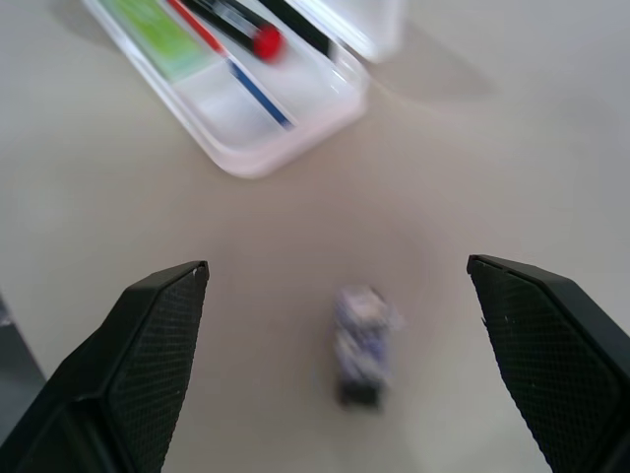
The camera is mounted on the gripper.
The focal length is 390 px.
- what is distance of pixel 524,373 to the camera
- ~7.7cm
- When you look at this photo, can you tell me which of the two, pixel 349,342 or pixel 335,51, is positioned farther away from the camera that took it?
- pixel 335,51
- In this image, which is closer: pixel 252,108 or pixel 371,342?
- pixel 371,342
